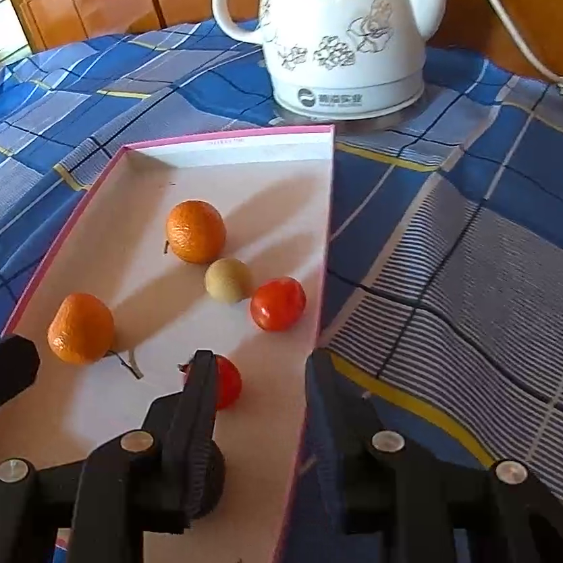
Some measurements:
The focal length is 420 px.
For the orange at pixel x=80, y=330 to get to the white teapot, it must be dragged across the image to the right.
Toward the tomato at pixel x=279, y=303, the white teapot must move in the image in this vertical direction: down.
Which way the tomato at pixel x=279, y=303 moves to reach the orange at pixel x=80, y=330, left or right in the image: left.
